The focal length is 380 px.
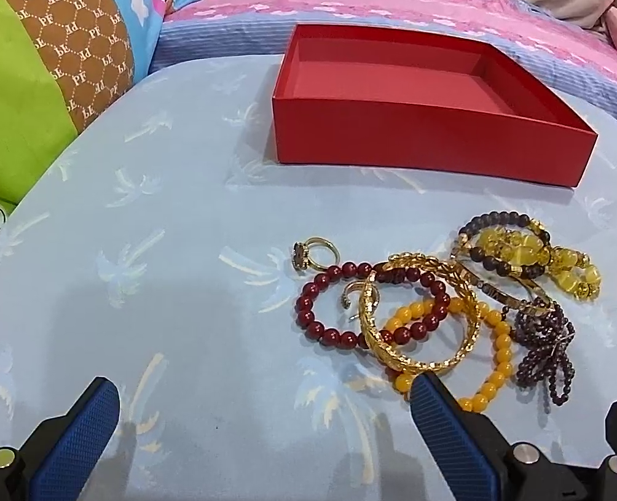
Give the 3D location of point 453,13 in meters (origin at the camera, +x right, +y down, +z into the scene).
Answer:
(0.297, -0.460, 0.593)

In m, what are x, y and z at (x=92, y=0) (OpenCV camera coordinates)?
(-0.230, -0.289, 0.305)

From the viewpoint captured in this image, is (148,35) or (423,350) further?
(148,35)

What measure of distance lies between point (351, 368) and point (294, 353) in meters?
0.03

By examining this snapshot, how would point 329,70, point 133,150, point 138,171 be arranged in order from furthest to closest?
point 329,70, point 133,150, point 138,171

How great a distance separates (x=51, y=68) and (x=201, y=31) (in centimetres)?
26.5

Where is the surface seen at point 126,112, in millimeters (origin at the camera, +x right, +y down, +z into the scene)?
(-180, -144, 333)

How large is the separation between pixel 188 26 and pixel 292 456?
22.25 inches

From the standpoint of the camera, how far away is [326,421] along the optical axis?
13.6cm

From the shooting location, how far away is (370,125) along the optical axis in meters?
0.23

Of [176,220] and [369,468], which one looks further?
[176,220]

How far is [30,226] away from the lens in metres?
0.21

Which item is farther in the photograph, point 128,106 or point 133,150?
point 128,106

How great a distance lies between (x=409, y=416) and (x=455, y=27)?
580 millimetres

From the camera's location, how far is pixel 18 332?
15.5 centimetres

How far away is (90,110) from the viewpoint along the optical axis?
331 millimetres

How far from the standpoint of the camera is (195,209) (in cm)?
22.2

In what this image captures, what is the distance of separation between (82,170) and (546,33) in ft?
3.07

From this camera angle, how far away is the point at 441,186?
0.784 feet

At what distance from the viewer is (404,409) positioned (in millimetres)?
140

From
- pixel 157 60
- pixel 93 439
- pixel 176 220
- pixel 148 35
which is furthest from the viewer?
pixel 157 60

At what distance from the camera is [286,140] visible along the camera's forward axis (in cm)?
23.7
